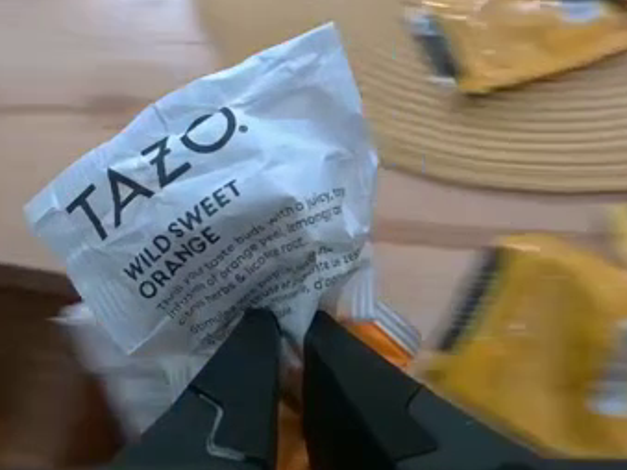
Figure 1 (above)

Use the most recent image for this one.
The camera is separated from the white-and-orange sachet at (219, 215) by 0.10 m.
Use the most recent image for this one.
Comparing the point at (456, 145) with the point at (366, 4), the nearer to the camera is the point at (456, 145).
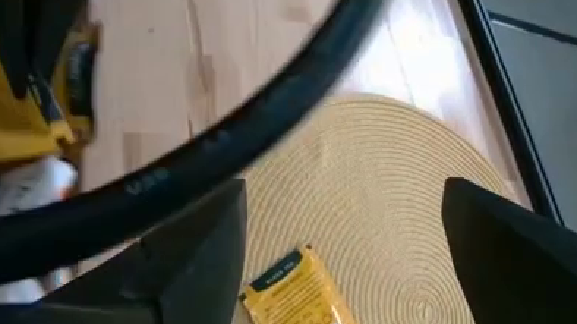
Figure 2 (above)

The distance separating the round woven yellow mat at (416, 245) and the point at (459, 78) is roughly 0.21 m.
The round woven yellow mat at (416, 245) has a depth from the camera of 0.39 m.
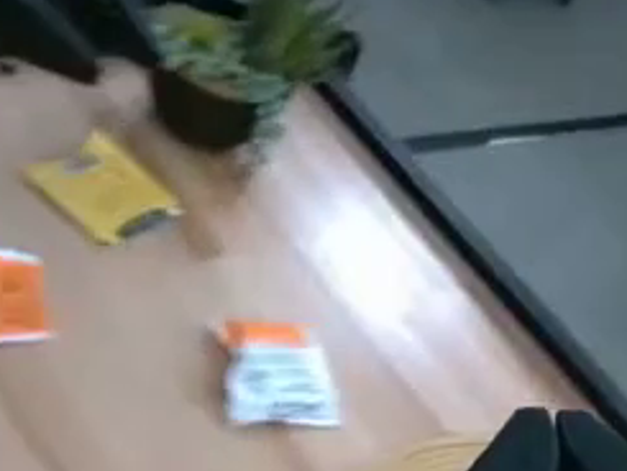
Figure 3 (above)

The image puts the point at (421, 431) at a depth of 0.51 m.
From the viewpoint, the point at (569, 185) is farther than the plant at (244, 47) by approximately 2.01 m.
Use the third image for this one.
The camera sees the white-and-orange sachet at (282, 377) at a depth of 0.49 m.
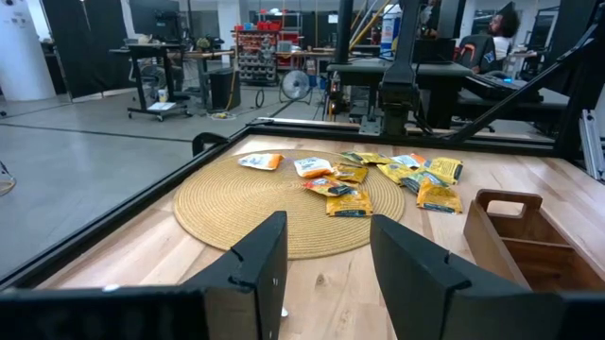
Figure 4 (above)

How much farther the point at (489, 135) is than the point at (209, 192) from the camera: 0.23 m.
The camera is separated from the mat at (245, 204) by 0.44 m.
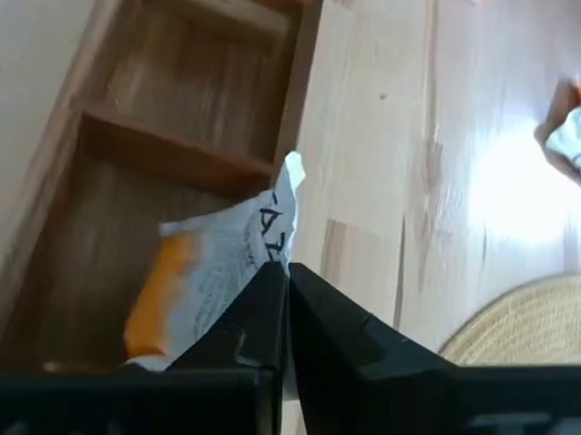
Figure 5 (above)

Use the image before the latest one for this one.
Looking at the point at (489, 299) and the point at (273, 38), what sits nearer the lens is the point at (489, 299).
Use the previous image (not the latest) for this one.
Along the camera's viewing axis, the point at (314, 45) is 3.82 m out.
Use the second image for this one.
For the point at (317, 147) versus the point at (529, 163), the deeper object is the point at (529, 163).
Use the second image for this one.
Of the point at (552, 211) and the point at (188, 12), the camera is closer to the point at (188, 12).
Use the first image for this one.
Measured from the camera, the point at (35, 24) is 0.32 m away.
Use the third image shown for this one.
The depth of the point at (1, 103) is 0.59 m.
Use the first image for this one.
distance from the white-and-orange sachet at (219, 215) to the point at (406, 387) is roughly 0.04 m
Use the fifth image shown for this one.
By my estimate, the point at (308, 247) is 0.20 m from the camera.
